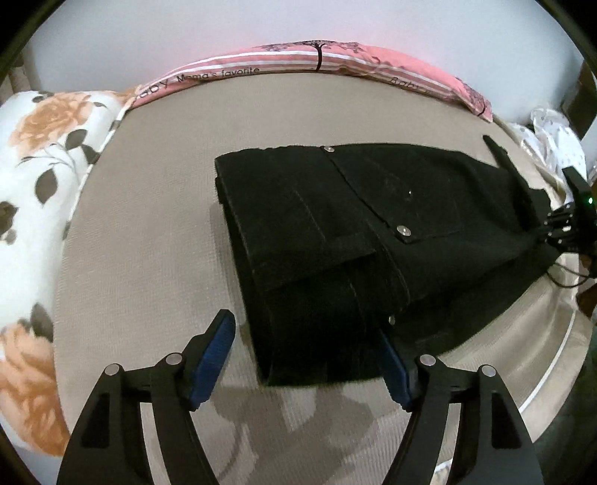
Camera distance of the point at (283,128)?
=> 26.6 centimetres
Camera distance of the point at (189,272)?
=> 16.3 centimetres
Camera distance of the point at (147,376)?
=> 6.3 centimetres
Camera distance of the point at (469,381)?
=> 6.0 centimetres
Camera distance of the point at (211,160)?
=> 22.5 centimetres
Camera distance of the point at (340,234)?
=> 11.7 centimetres
